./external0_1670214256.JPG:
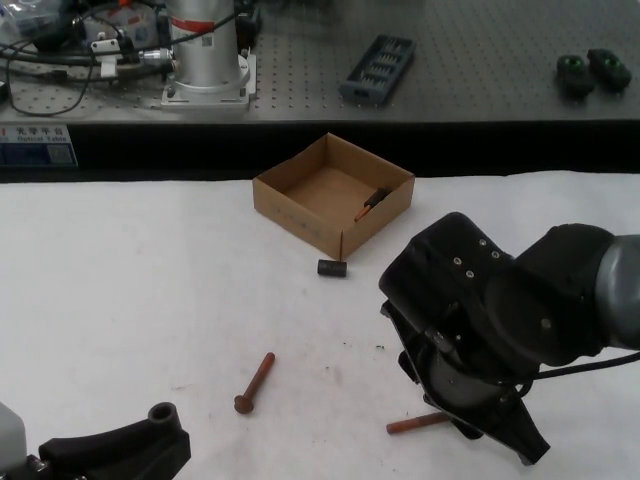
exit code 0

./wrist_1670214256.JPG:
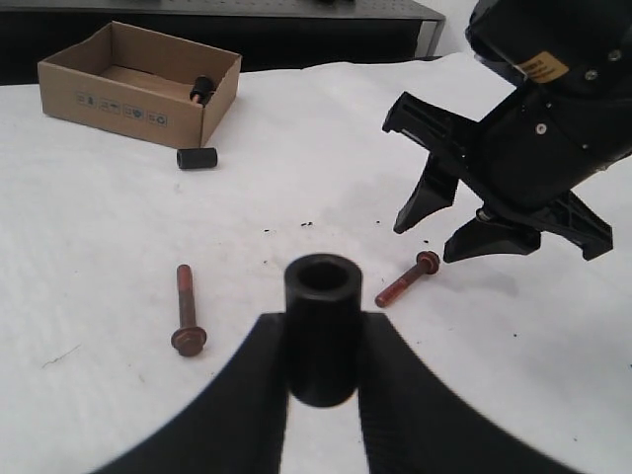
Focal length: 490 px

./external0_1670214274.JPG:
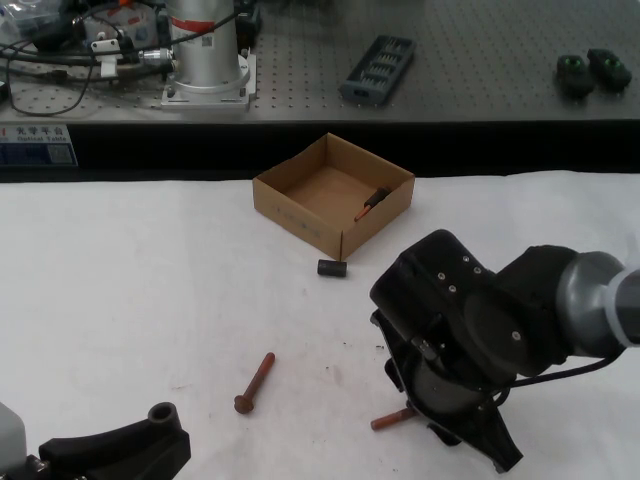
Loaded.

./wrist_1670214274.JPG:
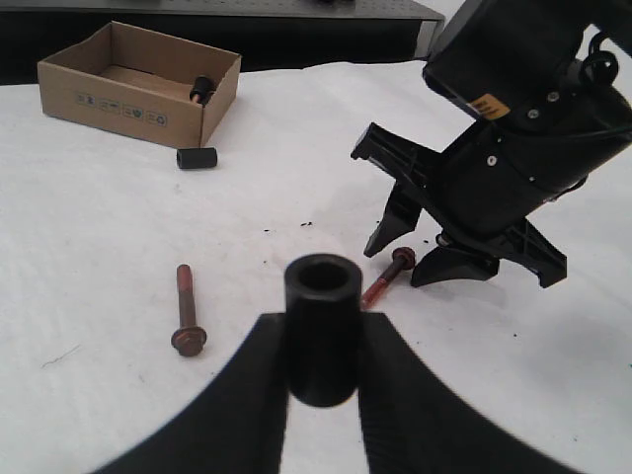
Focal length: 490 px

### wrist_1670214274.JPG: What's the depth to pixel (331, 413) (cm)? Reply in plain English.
From the lens, pixel (331, 413) is about 26.9 centimeters away.

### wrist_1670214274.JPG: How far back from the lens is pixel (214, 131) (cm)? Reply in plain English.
Relative to the camera, pixel (214, 131) sits at a depth of 48.7 centimeters.

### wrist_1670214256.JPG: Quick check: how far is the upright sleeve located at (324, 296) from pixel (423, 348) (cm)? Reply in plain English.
Between the upright sleeve located at (324, 296) and pixel (423, 348), the distance is 23.9 centimeters.

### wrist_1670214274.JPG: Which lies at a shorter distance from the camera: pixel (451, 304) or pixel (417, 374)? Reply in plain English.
Looking at pixel (451, 304) and pixel (417, 374), the camera sits closer to pixel (417, 374).

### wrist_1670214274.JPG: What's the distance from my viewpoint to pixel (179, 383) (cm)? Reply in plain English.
The estimated depth of pixel (179, 383) from the camera is 26.4 centimeters.

